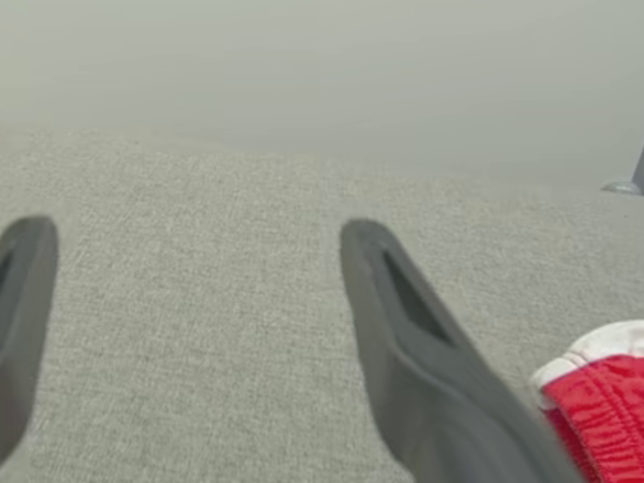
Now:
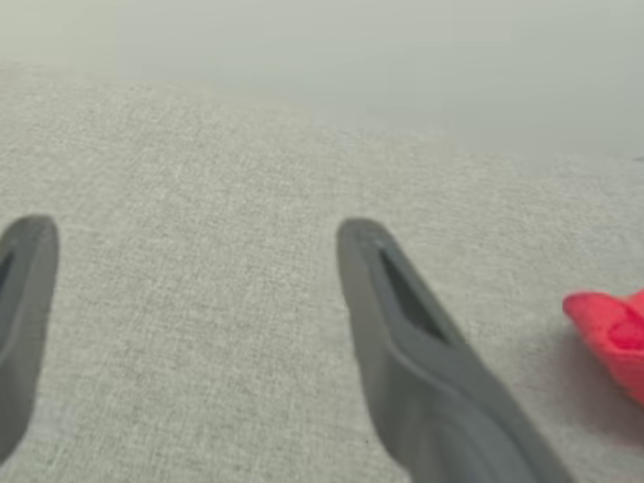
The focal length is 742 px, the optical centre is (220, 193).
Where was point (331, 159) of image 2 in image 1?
[313, 205]
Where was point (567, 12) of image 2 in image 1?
[531, 50]
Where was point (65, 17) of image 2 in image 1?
[51, 74]
